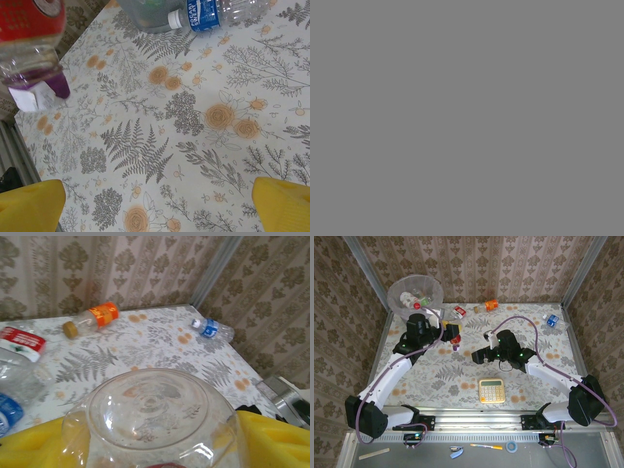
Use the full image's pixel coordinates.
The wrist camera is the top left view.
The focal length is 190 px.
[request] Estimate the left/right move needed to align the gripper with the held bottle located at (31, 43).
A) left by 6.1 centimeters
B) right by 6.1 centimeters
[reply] A
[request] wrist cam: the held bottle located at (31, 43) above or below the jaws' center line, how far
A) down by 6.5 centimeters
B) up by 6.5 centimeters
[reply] B
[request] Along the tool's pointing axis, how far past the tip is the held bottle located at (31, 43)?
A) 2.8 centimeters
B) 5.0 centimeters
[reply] A
